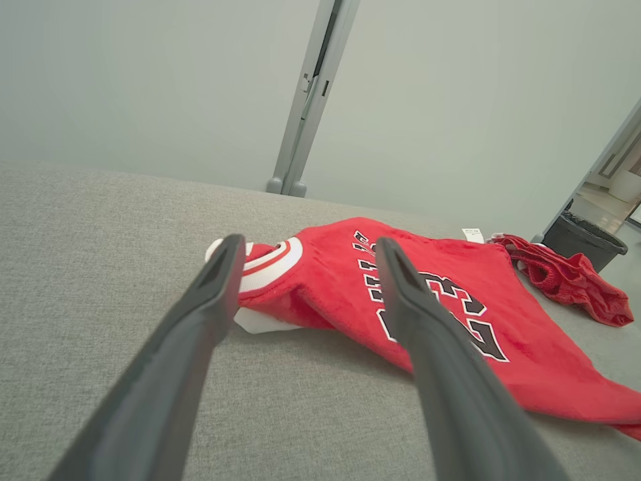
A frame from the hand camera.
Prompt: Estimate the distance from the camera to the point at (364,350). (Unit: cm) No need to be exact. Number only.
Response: 27

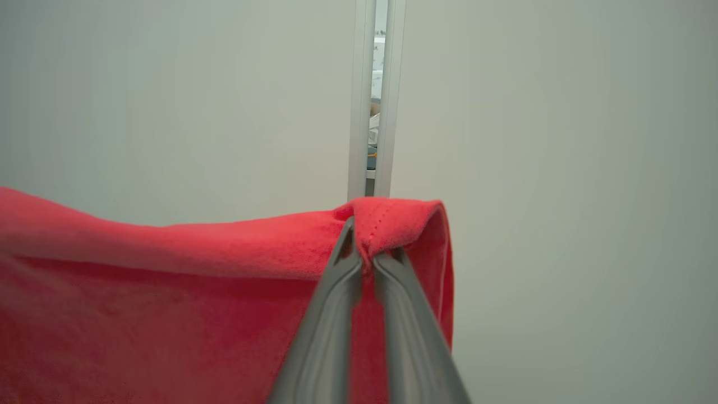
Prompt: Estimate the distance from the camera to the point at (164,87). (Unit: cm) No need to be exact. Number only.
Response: 58

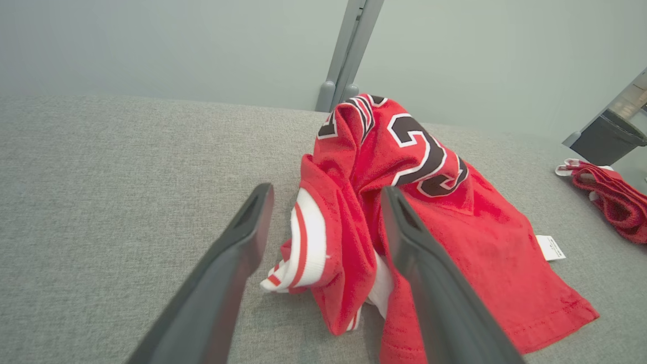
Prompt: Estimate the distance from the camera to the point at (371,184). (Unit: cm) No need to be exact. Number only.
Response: 17

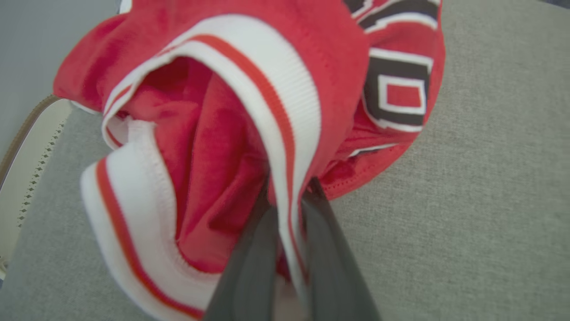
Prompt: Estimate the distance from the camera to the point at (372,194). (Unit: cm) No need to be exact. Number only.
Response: 12

